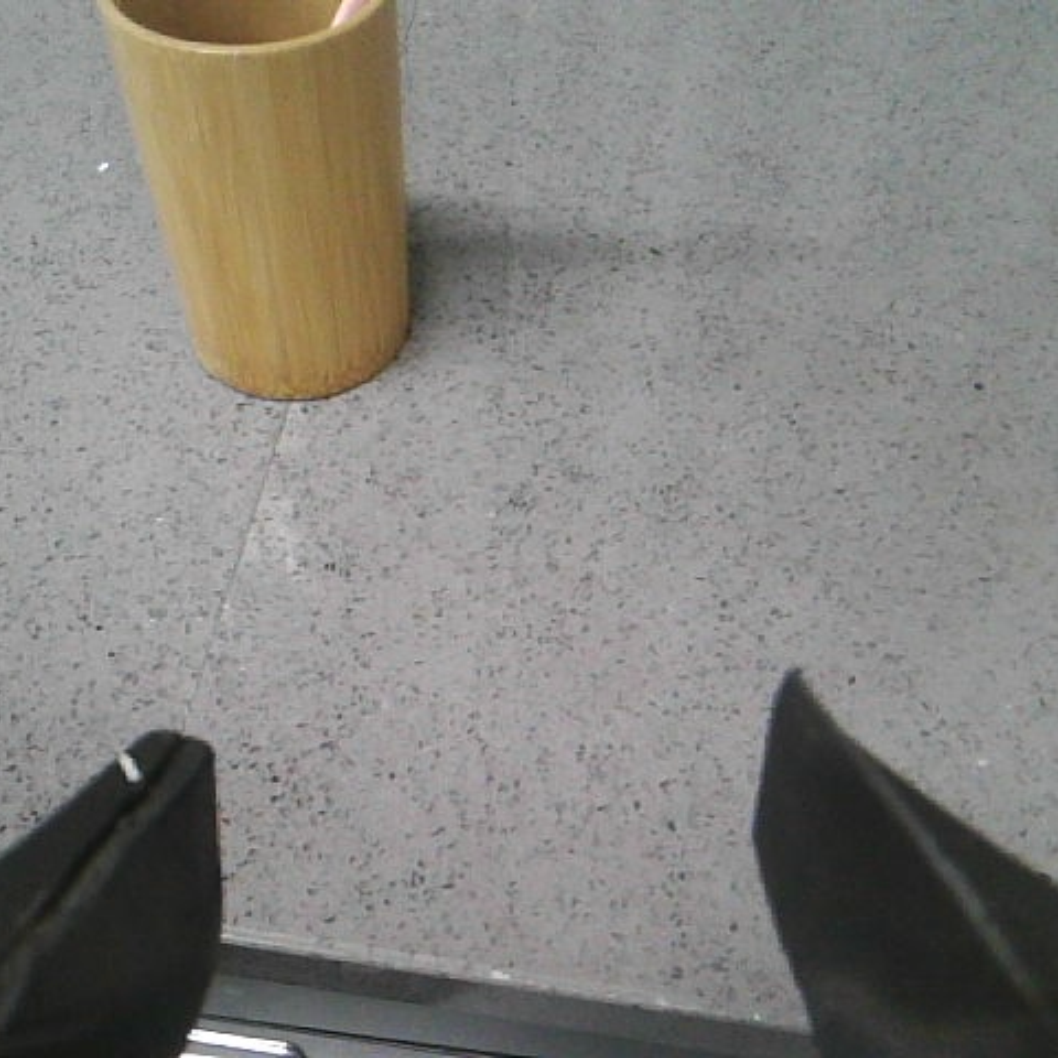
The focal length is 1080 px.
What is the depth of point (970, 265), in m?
0.418
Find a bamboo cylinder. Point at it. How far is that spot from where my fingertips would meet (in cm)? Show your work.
Where the fingertips would meet: at (488, 801), depth ≈ 11.7 cm
Bamboo cylinder: at (263, 109), depth ≈ 28.6 cm
Forward = object depth - fingertip depth = 28.6 - 11.7 = 16.9 cm
Right of the fingertips ≈ -5.4 cm
Down from the fingertips ≈ -13.5 cm
Total distance = sqrt(forward^2 + right^2 + down^2) = sqrt(16.9^2 + (-5.4)^2 + (-13.5)^2) = 22.3 cm
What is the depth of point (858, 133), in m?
0.468
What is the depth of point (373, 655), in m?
0.320
